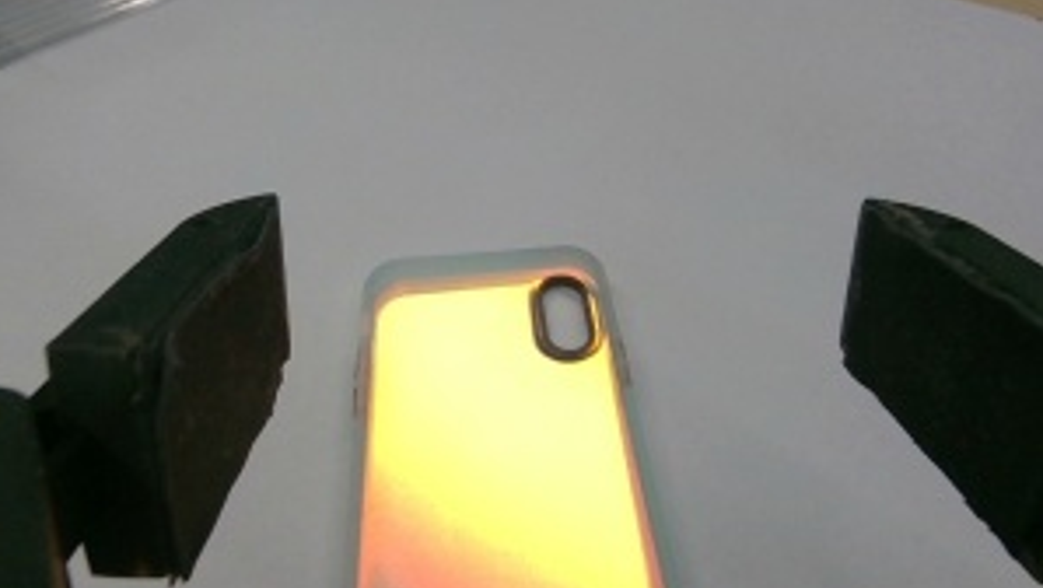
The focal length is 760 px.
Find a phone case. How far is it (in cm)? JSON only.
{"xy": [502, 523], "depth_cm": 18.2}
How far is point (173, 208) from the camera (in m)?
0.268
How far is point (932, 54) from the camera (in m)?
0.350
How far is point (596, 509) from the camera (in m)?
0.185
